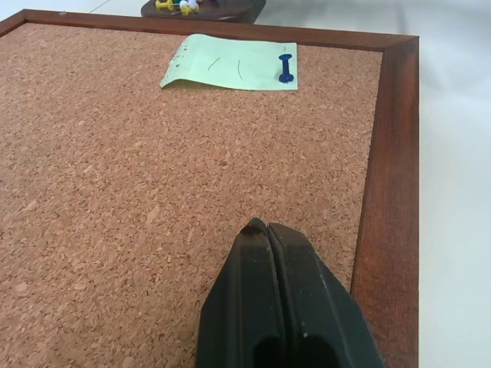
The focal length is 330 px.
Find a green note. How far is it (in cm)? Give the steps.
Pixel: (248, 65)
Opposite edges: (171, 60), (296, 64)
Apparent size = √((296 − 171)² + (64 − 60)²) = 125 px
True size ≈ 7.1 cm
Distance = focal length × true size / apparent size = 330 × 7.1 / 125 = 18.7 cm
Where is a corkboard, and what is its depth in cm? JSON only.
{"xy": [116, 185], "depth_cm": 12.8}
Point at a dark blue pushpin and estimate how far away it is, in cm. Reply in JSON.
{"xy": [286, 76], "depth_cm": 17.1}
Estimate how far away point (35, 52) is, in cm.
21.4
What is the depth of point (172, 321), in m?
0.093
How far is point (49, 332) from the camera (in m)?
0.093
